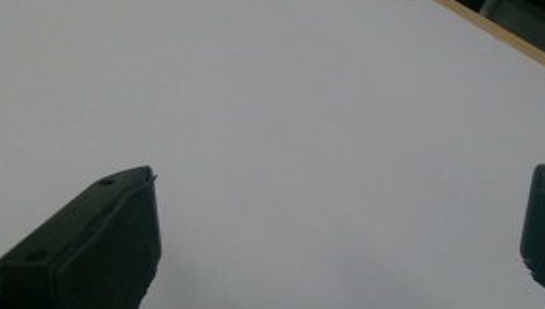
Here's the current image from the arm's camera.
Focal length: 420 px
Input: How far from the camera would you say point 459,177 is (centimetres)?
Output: Approx. 22.2 centimetres
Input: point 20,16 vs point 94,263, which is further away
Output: Point 20,16
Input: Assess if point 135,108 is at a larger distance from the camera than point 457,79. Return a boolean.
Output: False
